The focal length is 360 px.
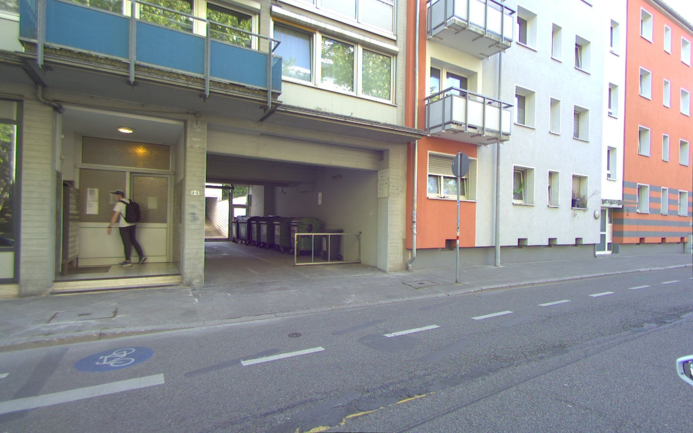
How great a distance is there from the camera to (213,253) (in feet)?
42.2

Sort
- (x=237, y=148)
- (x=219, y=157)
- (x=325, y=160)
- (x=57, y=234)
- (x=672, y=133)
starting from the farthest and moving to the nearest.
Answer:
(x=672, y=133)
(x=219, y=157)
(x=325, y=160)
(x=237, y=148)
(x=57, y=234)

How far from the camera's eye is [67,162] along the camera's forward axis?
27.1 ft

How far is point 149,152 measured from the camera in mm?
9270

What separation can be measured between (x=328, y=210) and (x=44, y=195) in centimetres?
856

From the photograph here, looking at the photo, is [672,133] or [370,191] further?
[672,133]

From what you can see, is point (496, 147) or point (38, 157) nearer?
point (38, 157)

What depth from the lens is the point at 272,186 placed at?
1915 cm

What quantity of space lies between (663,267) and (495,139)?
7.99m

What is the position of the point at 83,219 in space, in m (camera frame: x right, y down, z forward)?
(-6.37, 0.00, 8.53)

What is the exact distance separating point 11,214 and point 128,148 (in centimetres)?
331

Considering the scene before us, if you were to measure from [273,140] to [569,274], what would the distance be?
9.22 meters

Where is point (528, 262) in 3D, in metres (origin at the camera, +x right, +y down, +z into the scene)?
(6.33, 1.45, 12.51)

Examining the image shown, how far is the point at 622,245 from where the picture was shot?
1732 cm

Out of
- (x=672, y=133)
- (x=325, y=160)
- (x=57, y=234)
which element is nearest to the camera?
(x=57, y=234)

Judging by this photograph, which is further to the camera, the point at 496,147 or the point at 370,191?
the point at 496,147

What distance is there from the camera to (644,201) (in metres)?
18.1

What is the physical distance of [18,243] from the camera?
612 cm

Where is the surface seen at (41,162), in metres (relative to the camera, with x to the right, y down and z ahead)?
(-5.38, -0.94, 6.22)

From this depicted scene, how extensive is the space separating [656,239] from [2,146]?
27.4 m

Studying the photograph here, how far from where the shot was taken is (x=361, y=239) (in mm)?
11473

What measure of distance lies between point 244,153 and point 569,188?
43.6 ft

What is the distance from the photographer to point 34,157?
6.18 m
